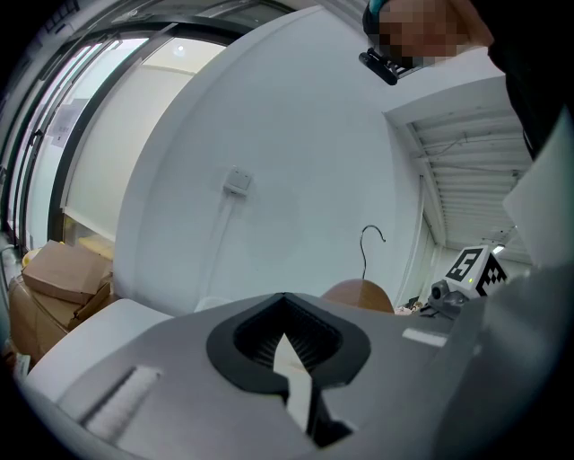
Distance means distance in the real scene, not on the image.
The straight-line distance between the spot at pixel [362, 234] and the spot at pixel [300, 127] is 669 mm.
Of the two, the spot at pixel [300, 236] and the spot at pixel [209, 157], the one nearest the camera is the spot at pixel [209, 157].
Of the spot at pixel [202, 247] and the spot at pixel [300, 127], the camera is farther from the spot at pixel [300, 127].
